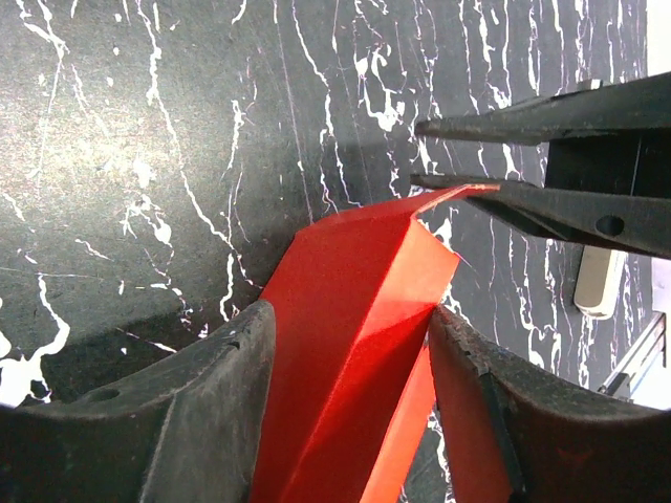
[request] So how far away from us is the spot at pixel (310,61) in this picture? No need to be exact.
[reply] 21 cm
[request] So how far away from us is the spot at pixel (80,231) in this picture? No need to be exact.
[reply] 15 cm
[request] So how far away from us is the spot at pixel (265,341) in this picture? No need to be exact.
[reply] 13 cm
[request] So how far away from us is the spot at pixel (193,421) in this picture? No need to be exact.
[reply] 8 cm
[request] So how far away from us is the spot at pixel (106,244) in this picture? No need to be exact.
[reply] 15 cm
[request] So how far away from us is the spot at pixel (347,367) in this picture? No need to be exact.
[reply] 13 cm
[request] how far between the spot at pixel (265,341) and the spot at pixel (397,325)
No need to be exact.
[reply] 4 cm
